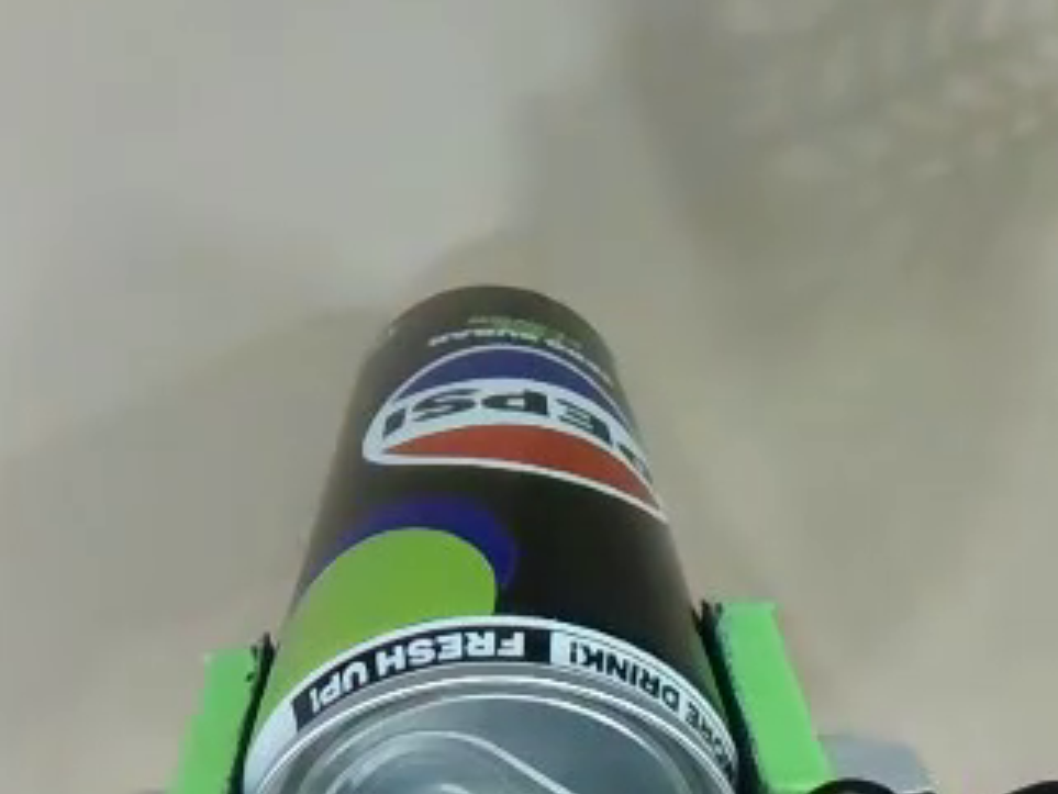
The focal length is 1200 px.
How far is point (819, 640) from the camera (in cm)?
28.5
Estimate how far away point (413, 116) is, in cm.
25.5
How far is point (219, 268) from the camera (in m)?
0.267
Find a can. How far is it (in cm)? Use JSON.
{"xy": [489, 762], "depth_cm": 11.2}
